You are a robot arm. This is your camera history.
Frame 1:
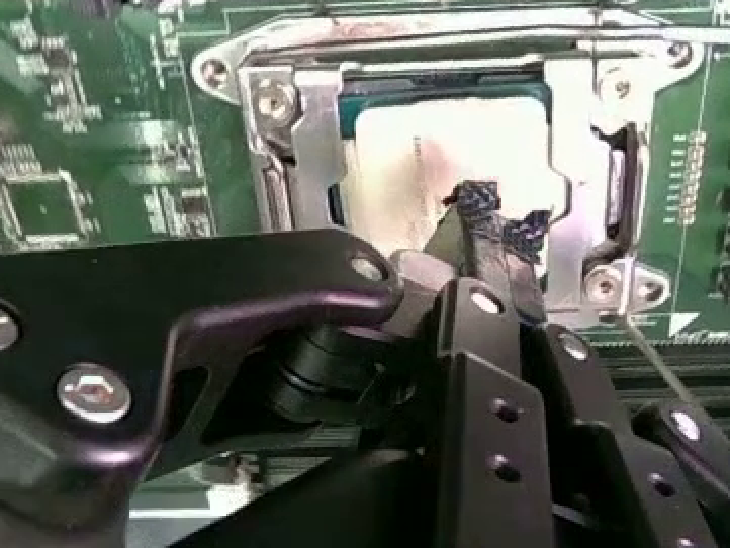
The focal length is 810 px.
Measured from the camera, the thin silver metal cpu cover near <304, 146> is 167 mm away.
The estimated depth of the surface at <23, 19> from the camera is 166 mm.
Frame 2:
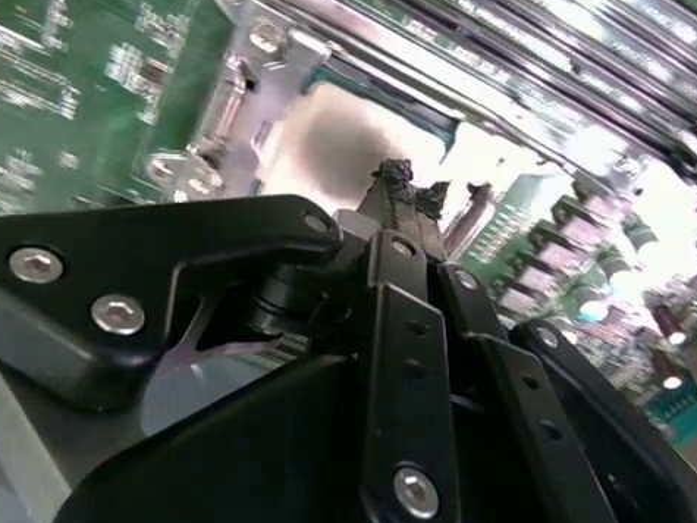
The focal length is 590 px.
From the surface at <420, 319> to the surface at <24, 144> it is 135 mm.
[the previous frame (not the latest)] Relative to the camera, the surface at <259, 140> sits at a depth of 169 mm.
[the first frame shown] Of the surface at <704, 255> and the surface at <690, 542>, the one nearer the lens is the surface at <690, 542>.
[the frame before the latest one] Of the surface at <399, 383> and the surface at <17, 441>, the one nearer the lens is the surface at <17, 441>.
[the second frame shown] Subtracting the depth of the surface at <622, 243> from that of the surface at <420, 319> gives -84 mm.
